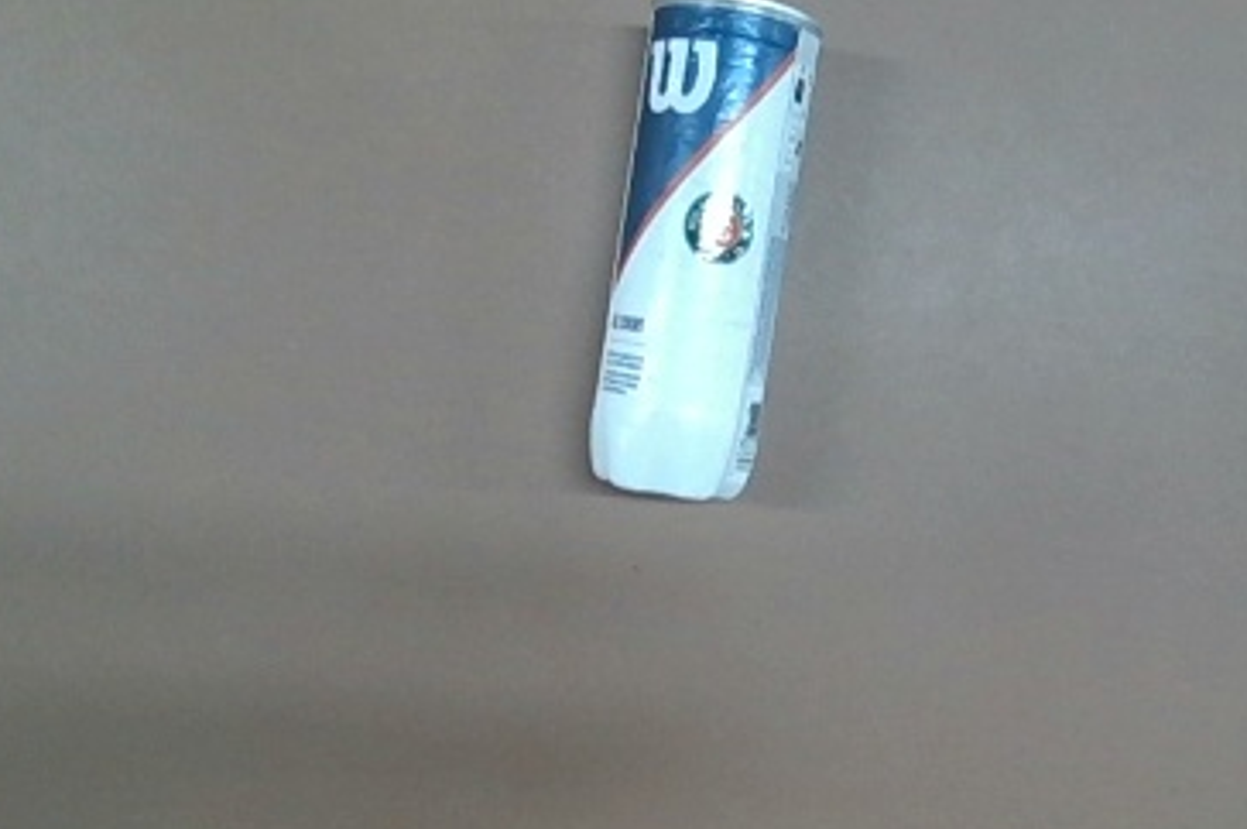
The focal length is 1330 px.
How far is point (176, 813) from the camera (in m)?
0.653
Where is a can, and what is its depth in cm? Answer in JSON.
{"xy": [724, 97], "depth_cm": 54.6}
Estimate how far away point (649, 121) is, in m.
0.564
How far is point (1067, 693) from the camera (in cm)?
65.4
